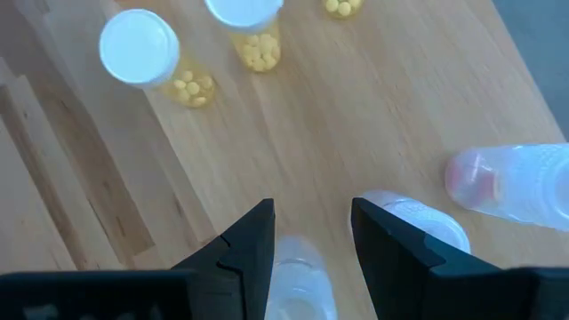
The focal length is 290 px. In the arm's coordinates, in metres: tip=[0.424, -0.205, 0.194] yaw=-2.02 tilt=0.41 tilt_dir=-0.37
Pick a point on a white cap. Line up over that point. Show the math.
White cap: pixel (139, 44)
Going straight down, the gripper lands at: (312, 199)
Error right in the picture: about -0.063 m
Error up in the picture: about 0.057 m
Picture right, in the arm's axes = (cos(yaw), sin(yaw)) = (cos(-2.02), sin(-2.02)) = (-0.434, -0.901)
Picture up, in the arm's axes = (-sin(yaw), cos(yaw)) = (0.901, -0.434)
Move = error right * picture right + error up * picture up = -0.063 * (-0.434, -0.901) + 0.057 * (0.901, -0.434) = (0.079, 0.032) m
Target = tip + move = (0.424, -0.205) + (0.079, 0.032) = (0.503, -0.173) m
Length of the move = sqrt(0.079^2 + 0.032^2) = 0.085 m
Already lined up (within 0.02 m)? 0.085 >= 0.02, so no
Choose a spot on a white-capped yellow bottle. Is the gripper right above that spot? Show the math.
White-capped yellow bottle: pixel (247, 17)
Going straight down, the gripper lands at: (312, 199)
Error right in the picture: about -0.025 m
Error up in the picture: about 0.067 m
Picture right, in the arm's axes = (cos(yaw), sin(yaw)) = (cos(-2.02), sin(-2.02)) = (-0.434, -0.901)
Picture up, in the arm's axes = (-sin(yaw), cos(yaw)) = (0.901, -0.434)
Move = error right * picture right + error up * picture up = -0.025 * (-0.434, -0.901) + 0.067 * (0.901, -0.434) = (0.071, -0.007) m
Target = tip + move = (0.424, -0.205) + (0.071, -0.007) = (0.495, -0.212) m
Length of the move = sqrt(0.071^2 + (-0.007)^2) = 0.071 m
Lined up (within 0.02 m)? 0.071 >= 0.02, so no
